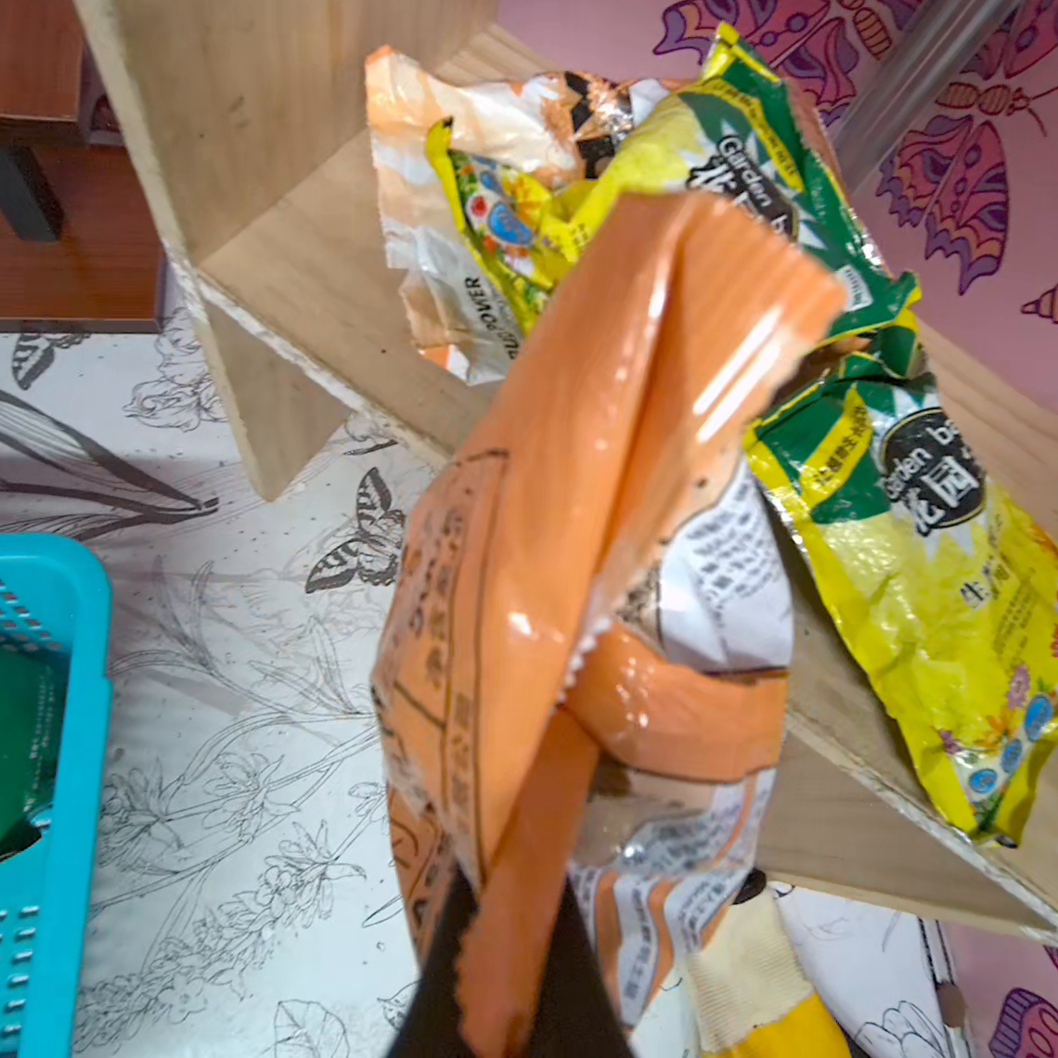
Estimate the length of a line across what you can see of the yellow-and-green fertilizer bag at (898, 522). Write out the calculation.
Physical size ≈ 13.8 cm
Edge pixels: (803, 390), (1057, 742)
Size in the image = √((1057 - 803)² + (742 - 390)²) = 434 px
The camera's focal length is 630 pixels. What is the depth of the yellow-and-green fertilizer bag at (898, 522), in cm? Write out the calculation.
Depth = focal length · physical size / size in the image = 630 · 13.8 / 434 = 20.0 cm
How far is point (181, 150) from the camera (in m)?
0.190
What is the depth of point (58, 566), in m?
0.276
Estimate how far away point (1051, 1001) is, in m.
0.366
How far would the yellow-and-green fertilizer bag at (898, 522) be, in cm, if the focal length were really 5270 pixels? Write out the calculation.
Depth = focal length · physical size / size in the image = 5270 · 13.8 / 434 = 167.6 cm
